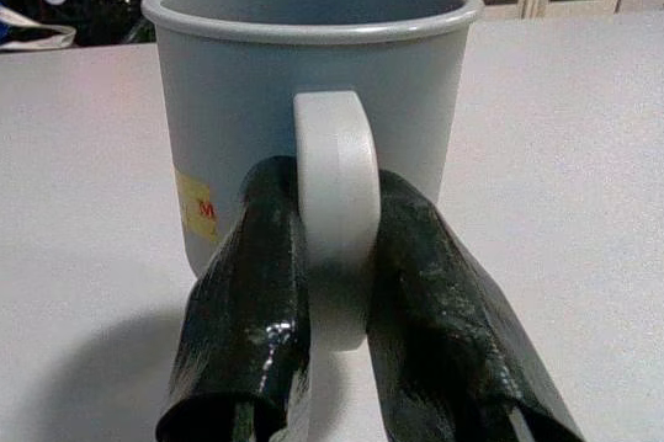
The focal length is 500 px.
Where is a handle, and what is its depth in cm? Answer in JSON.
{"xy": [335, 149], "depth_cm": 7.5}
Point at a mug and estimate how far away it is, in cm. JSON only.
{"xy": [330, 70], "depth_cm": 9.5}
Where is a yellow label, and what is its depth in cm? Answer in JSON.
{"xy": [198, 217], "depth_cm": 13.7}
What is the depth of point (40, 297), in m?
0.213
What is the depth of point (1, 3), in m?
0.914
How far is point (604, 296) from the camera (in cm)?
20.0
